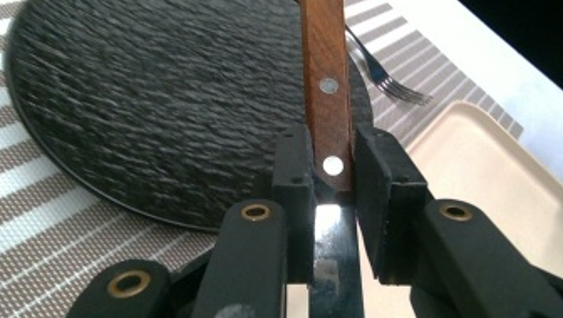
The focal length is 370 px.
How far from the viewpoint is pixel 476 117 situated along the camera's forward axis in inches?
12.70

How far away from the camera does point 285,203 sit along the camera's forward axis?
2.99 inches

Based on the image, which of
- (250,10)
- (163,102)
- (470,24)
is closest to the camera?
(163,102)

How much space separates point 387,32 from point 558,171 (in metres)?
0.213

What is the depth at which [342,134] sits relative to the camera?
0.337 ft

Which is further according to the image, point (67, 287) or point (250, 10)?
point (250, 10)

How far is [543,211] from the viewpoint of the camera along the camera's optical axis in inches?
11.64

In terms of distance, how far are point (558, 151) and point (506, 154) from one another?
8.9 cm

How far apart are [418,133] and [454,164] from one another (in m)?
0.038

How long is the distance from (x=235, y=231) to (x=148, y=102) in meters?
0.157

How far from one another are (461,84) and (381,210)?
33.5cm

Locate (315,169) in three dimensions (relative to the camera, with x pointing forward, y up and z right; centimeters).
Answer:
(10.0, -0.3, 0.9)

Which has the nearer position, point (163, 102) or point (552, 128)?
point (163, 102)

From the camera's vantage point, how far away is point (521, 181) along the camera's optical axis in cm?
30.7

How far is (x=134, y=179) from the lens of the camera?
168mm

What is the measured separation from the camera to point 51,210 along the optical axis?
6.56 inches

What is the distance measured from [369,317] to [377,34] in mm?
266

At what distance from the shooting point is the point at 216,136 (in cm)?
20.7

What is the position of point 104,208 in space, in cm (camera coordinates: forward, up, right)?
(17.6, -2.3, -8.4)

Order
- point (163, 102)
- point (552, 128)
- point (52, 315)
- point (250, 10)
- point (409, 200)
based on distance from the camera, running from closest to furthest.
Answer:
point (409, 200) < point (52, 315) < point (163, 102) < point (250, 10) < point (552, 128)

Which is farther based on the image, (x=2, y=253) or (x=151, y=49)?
(x=151, y=49)

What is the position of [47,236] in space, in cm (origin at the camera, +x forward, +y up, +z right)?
(16.1, -3.4, -10.1)

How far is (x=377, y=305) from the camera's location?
0.197 metres
